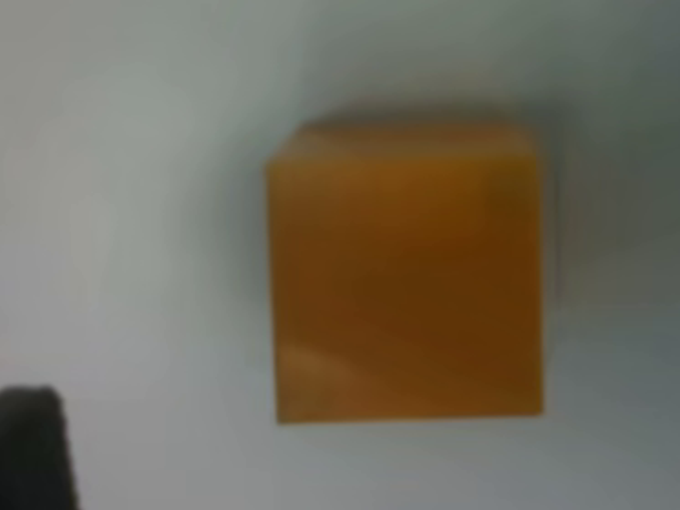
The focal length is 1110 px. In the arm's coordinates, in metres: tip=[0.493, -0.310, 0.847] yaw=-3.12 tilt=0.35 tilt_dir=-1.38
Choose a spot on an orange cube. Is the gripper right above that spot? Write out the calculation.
Orange cube: at (405, 226)
Going straight down, the gripper lands at: (447, 331)
Error right in the picture: about -0.007 m
Error up in the picture: about 0.016 m
Picture right, in the arm's axes = (cos(yaw), sin(yaw)) = (cos(-3.12), sin(-3.12)) = (-1.000, -0.022)
Picture up, in the arm's axes = (-sin(yaw), cos(yaw)) = (0.022, -1.000)
Move = error right * picture right + error up * picture up = -0.007 * (-1.000, -0.022) + 0.016 * (0.022, -1.000) = (0.007, -0.016) m
Goal = tip + move = (0.493, -0.310) + (0.007, -0.016) = (0.500, -0.326) m
Length of the move = sqrt(0.007^2 + (-0.016)^2) = 0.017 m
Lined up (within 0.02 m)? 0.017 < 0.02, so yes
